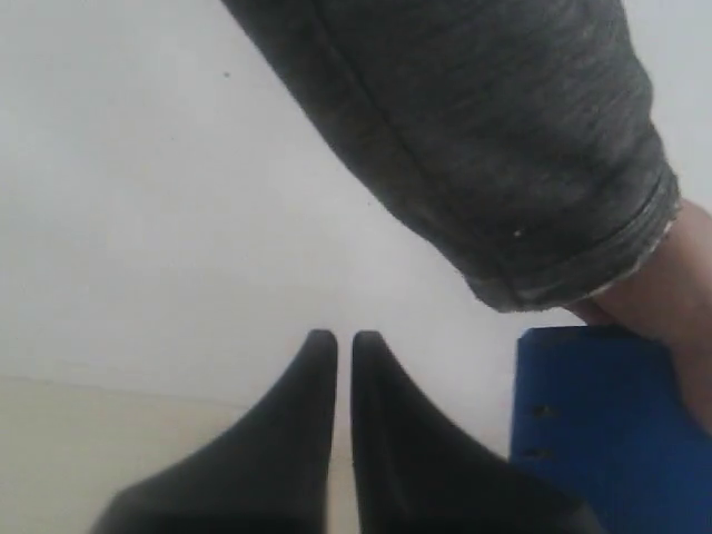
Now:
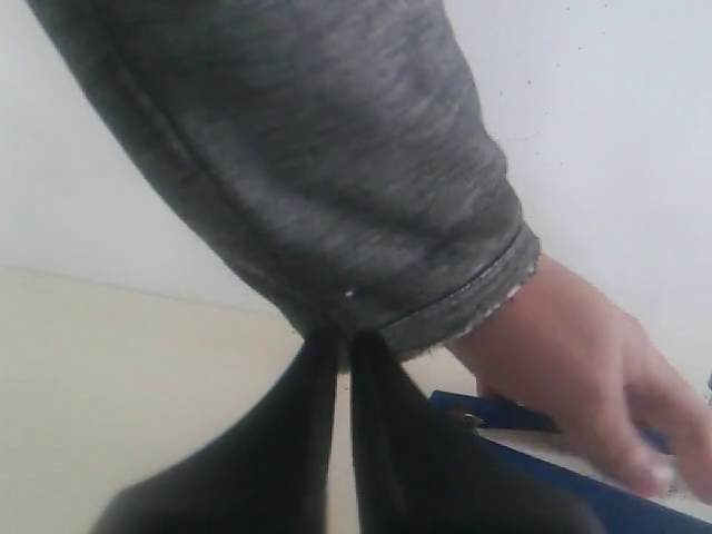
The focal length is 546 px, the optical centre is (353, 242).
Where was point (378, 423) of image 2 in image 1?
on the gripper
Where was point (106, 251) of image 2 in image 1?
[50, 348]
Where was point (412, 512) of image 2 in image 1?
on the gripper
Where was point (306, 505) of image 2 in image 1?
on the gripper
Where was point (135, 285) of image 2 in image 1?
[80, 381]
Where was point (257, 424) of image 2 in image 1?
on the gripper
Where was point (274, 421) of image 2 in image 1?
on the gripper
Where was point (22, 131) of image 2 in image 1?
out of view
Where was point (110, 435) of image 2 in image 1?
out of view
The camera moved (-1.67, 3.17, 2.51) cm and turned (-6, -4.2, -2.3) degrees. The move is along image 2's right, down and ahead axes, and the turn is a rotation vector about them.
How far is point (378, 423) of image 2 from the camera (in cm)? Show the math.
In image 1: it moves with the camera, so can't triangulate
Depth ≈ 7.9 cm
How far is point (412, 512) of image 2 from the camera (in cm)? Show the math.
In image 1: it moves with the camera, so can't triangulate
Depth ≈ 5.2 cm
